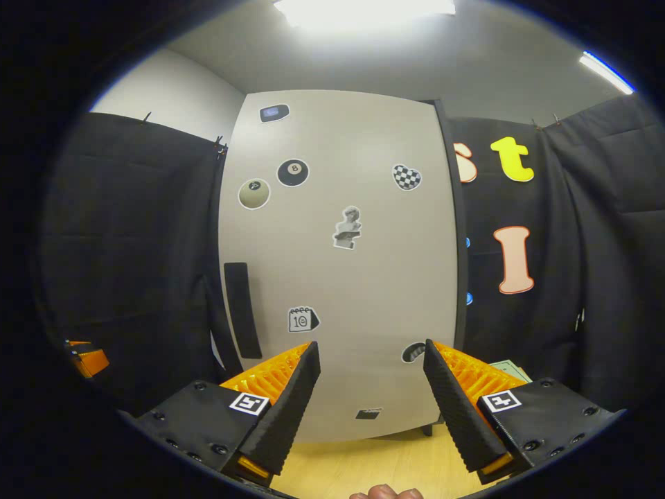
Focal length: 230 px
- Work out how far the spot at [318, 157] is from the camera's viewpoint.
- 12.5 inches
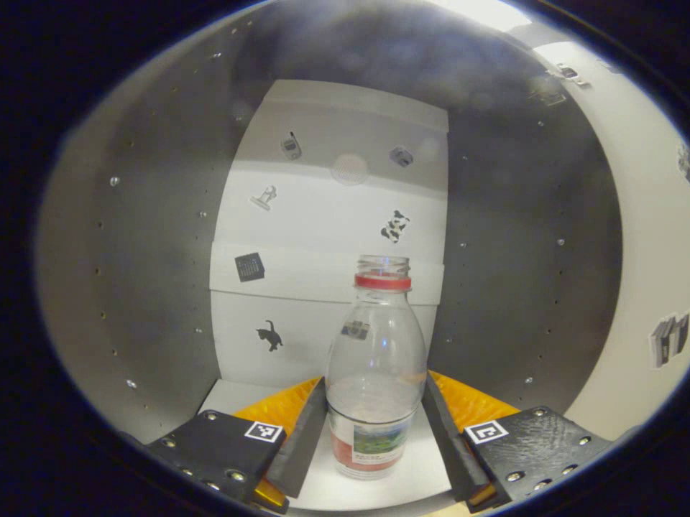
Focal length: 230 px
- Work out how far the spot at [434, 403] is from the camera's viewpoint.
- 3.7 inches
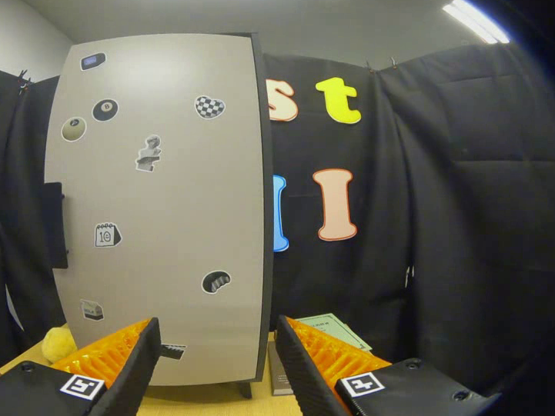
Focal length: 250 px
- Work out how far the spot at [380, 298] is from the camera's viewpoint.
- 36.4 inches
